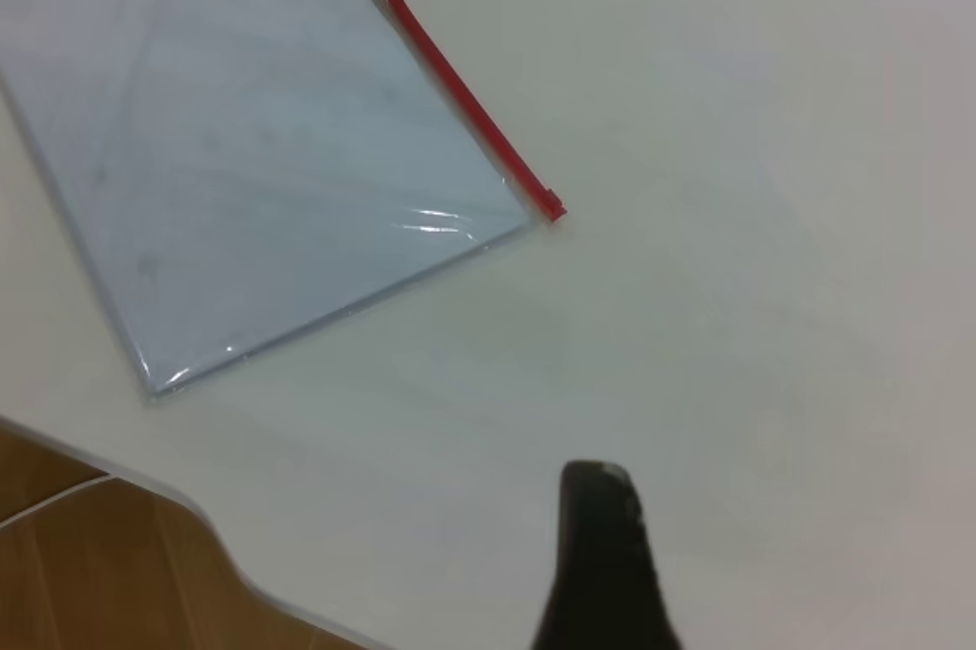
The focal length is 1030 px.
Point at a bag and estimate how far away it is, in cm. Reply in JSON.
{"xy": [246, 108], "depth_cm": 58.2}
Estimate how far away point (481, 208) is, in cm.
55.9
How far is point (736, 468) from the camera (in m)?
0.49
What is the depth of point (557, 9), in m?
0.64
